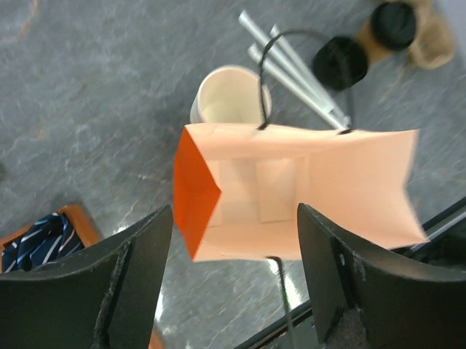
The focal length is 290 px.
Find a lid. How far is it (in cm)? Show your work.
Location: (394, 18)
Edges: (371, 26), (416, 26)
Size in pixels = 416 − 371 = 45 px
Real size ≈ 7.8 cm
Depth = focal length × real size / size in pixels = 290 × 7.8 / 45 = 50.3 cm
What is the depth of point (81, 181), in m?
0.432
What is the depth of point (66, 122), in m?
0.433
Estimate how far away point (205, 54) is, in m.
0.494
